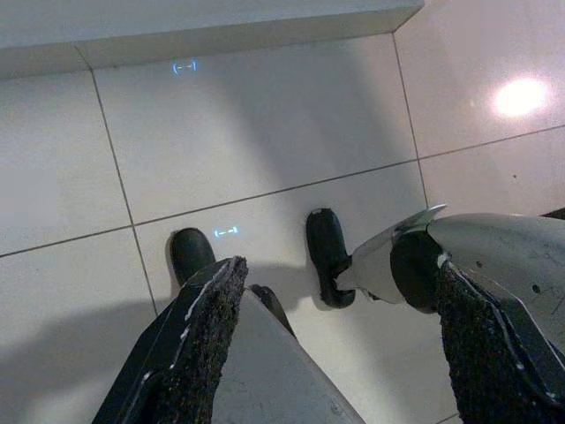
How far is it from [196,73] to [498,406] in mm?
653

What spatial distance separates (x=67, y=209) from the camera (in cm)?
56.6

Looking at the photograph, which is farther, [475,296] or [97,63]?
[97,63]

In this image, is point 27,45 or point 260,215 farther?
point 260,215

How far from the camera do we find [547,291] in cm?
22.4

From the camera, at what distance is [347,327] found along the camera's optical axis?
703 mm

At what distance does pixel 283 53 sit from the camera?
0.68 metres

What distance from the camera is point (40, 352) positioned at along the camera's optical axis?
0.55 meters

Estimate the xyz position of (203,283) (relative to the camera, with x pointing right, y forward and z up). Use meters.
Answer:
(-0.020, 0.090, -0.018)

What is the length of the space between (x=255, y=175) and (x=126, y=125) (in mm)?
230

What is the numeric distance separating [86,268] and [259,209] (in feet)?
0.98

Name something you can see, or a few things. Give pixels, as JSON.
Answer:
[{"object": "tiled floor", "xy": [265, 132]}]

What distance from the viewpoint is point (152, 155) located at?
23.63 inches

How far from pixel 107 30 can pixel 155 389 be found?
0.59m

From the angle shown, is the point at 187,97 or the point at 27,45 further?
the point at 187,97

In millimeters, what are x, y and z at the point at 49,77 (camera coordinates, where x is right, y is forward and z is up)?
(-374, 566, 212)

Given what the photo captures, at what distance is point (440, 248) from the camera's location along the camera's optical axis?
33.2cm

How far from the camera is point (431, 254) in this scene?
1.117 ft
